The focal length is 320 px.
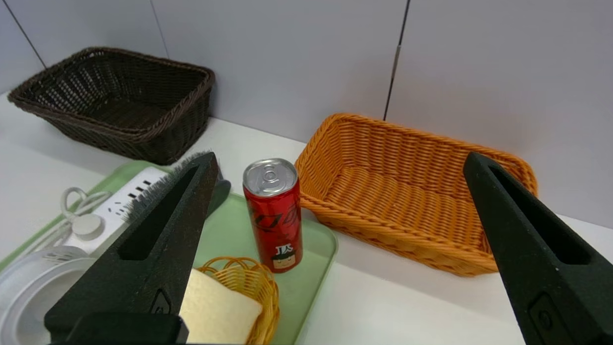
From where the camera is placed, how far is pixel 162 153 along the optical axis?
508 millimetres

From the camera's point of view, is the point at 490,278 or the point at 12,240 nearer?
the point at 490,278

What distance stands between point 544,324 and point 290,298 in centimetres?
33.9

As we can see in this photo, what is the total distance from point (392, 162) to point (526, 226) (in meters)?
0.43

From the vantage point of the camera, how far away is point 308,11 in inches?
16.76

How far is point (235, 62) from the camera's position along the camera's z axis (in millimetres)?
533

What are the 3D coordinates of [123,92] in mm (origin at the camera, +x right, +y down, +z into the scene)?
(-376, -164, 666)

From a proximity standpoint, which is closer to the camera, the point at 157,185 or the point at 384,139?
the point at 157,185

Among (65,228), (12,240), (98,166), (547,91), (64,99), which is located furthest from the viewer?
(64,99)

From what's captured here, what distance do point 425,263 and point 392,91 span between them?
0.782ft

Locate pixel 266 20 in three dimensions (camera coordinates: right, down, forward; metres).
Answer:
(-0.056, -0.217, 0.458)

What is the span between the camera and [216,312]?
0.31m

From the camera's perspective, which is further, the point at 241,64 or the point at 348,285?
the point at 241,64

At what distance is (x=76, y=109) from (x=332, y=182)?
1.677 feet

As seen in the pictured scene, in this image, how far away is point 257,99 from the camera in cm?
56.8

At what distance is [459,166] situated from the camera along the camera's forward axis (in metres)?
0.46

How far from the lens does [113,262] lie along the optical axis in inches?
2.79

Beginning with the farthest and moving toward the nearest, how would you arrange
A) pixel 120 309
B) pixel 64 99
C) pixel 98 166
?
pixel 64 99, pixel 98 166, pixel 120 309

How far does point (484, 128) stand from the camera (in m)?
0.43

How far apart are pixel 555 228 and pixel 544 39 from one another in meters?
0.36

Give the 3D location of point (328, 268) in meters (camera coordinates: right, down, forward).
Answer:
(0.028, 0.121, 0.403)

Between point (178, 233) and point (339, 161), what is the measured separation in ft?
1.46

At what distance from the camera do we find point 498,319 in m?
0.36
